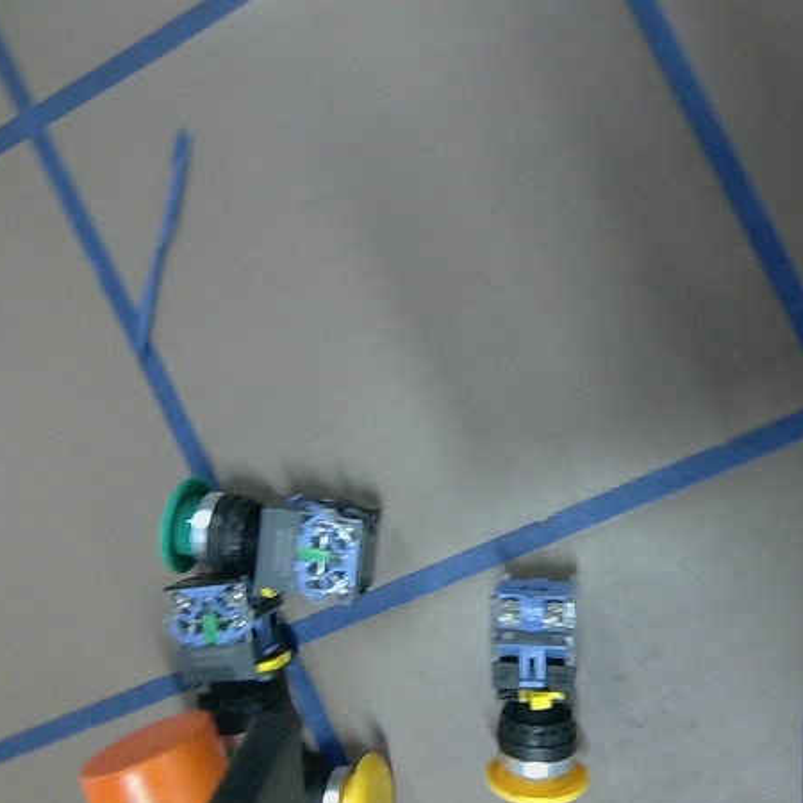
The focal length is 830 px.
Operator: What's the forward offset of the orange cylinder from the fingertips along the tool axis? Round it. Write numbers in words.
Robot: four inches
Operator: alignment move for the orange cylinder? Round it. Write numbers in words.
Robot: five inches left, then three inches down
